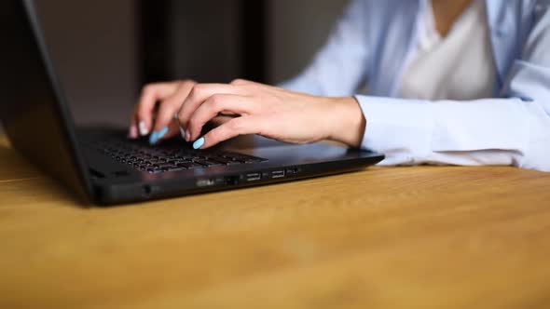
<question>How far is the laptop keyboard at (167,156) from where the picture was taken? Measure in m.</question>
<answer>approximately 0.577 m</answer>
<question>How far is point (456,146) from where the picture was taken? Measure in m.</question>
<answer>approximately 0.625 m</answer>
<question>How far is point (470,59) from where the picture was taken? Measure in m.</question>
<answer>approximately 0.854 m</answer>
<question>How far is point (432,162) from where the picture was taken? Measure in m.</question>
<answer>approximately 0.640 m</answer>
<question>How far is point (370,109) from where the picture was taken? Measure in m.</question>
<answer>approximately 0.627 m</answer>
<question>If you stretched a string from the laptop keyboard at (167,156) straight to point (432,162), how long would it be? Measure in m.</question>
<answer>approximately 0.261 m</answer>
